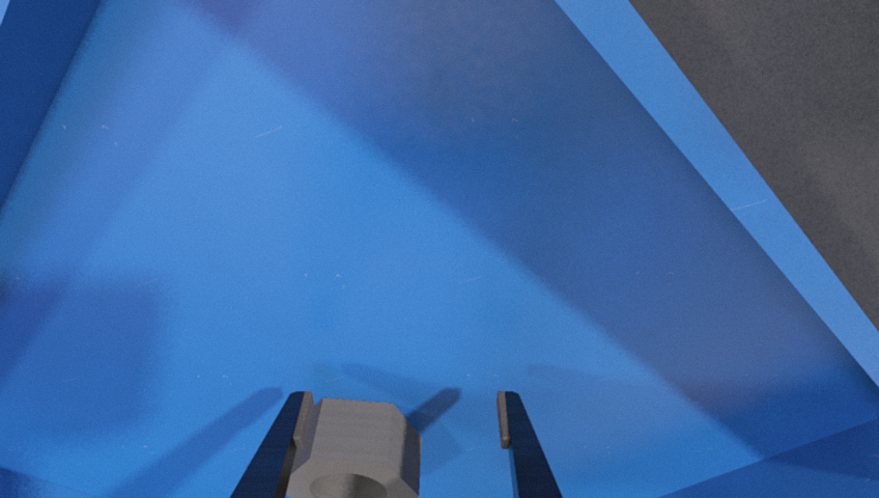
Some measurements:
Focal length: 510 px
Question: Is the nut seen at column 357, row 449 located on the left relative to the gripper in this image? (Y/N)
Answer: Y

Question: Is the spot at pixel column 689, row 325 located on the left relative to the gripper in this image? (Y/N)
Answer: N

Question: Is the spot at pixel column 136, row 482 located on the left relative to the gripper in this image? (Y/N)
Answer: Y

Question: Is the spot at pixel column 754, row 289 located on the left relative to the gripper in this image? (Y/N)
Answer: N

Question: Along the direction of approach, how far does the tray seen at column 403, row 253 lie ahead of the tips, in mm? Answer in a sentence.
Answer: Along the gripper's pointing direction, the tray seen at column 403, row 253 lies ahead of the fingertips by 11 millimetres.

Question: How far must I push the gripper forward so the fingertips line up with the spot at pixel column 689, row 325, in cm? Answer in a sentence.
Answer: The spot at pixel column 689, row 325 lies ahead of the gripper tips, along the gripper axis, by 1.2 centimetres.

